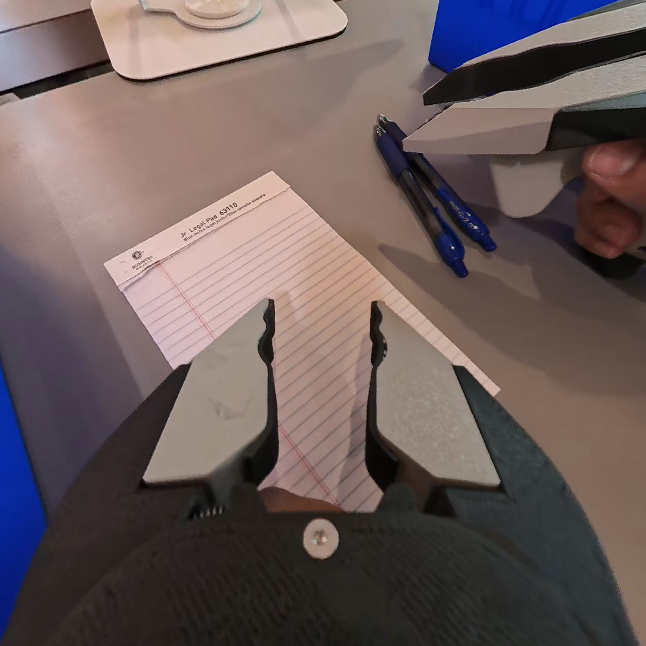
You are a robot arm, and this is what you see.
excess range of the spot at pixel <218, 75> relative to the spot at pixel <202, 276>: 8 cm
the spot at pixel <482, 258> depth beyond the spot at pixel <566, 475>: 5 cm
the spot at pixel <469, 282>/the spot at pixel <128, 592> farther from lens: the spot at pixel <469, 282>
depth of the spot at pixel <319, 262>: 19 cm
